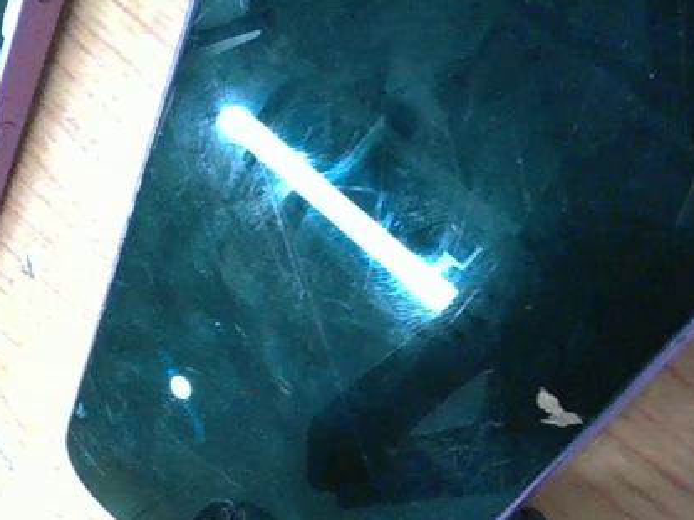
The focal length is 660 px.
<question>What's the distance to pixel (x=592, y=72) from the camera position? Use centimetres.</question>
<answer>6.3</answer>
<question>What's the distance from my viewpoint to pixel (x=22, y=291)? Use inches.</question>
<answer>5.4</answer>
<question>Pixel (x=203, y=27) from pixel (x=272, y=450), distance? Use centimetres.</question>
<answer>6.0</answer>
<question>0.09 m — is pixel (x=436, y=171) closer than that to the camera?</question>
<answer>yes</answer>
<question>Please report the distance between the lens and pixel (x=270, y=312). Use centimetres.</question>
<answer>9.1</answer>
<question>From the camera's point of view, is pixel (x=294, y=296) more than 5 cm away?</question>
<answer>yes</answer>
